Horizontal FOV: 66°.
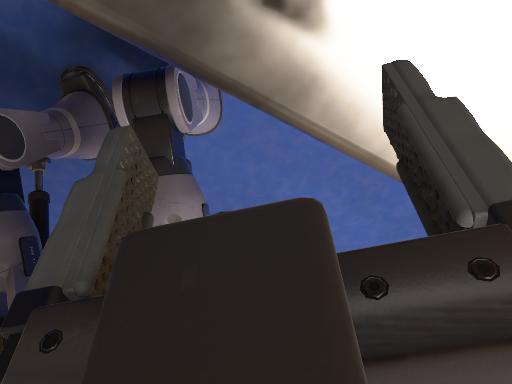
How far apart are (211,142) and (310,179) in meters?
0.353

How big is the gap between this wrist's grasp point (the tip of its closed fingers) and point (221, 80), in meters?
0.060

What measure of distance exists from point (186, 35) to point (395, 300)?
0.161 m

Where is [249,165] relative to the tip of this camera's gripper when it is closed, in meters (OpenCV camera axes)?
(-0.022, -0.058, 1.109)

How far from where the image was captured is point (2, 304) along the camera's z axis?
691 millimetres

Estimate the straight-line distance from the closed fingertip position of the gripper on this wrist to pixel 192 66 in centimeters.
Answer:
6.5

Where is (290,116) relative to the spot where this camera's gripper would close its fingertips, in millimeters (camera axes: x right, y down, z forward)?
(18, -16, 64)

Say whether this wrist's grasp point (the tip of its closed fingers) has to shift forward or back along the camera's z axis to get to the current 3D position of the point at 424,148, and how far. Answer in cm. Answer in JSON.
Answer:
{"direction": "back", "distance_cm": 5.1}

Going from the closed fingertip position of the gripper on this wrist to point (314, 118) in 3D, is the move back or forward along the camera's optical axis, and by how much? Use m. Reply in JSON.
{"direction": "forward", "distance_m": 0.064}

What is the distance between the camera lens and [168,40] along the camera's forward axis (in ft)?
0.614

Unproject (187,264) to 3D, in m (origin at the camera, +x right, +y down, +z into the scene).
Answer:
(-0.009, 0.010, 0.052)

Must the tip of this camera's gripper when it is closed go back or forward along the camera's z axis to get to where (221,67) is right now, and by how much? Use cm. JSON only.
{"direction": "forward", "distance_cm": 4.1}

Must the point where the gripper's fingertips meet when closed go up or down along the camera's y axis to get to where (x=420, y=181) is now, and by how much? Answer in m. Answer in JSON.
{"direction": "down", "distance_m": 0.023}

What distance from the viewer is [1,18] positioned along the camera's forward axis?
0.933 metres

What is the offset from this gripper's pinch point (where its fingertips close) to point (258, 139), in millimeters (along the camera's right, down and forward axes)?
(6, -132, 1042)

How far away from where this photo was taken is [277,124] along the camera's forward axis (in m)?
1.165

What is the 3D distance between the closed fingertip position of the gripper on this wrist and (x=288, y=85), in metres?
0.059

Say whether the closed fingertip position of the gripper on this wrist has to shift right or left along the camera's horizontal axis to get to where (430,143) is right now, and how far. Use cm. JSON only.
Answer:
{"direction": "right", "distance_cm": 4.5}

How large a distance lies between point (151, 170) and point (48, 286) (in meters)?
0.072

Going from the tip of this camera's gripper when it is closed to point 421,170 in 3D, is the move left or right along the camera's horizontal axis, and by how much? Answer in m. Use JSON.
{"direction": "right", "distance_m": 0.048}
